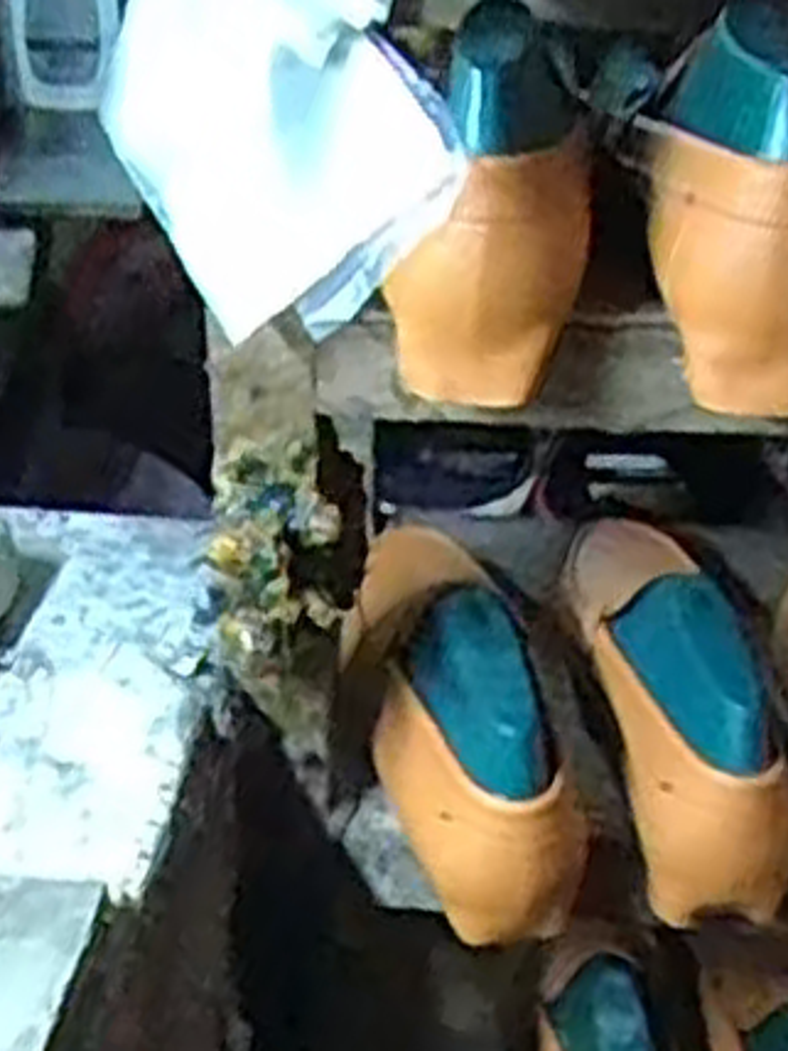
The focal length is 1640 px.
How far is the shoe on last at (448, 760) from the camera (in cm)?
72.4
